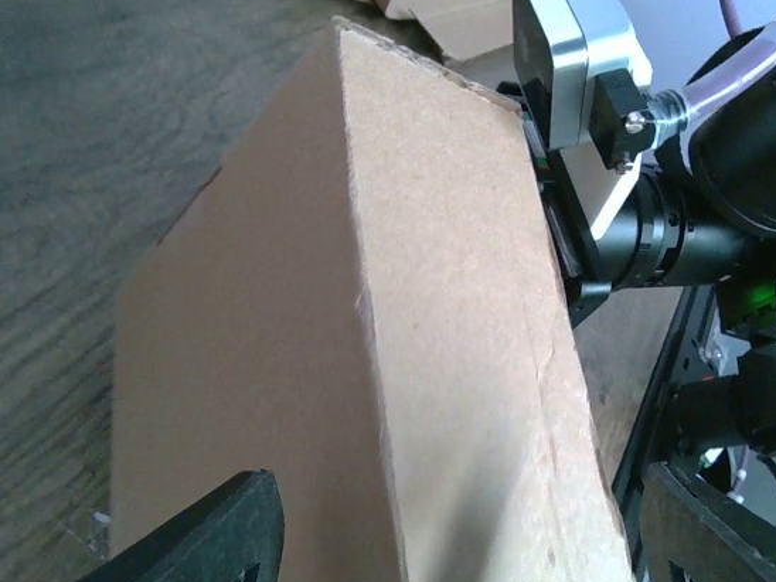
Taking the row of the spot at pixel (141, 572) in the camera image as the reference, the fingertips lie above it.
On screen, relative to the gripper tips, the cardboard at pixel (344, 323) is higher.
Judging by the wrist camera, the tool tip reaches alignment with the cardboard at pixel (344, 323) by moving up.
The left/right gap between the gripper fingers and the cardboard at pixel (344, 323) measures 2.2 cm left.
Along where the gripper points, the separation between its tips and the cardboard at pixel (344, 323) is 2.1 cm.
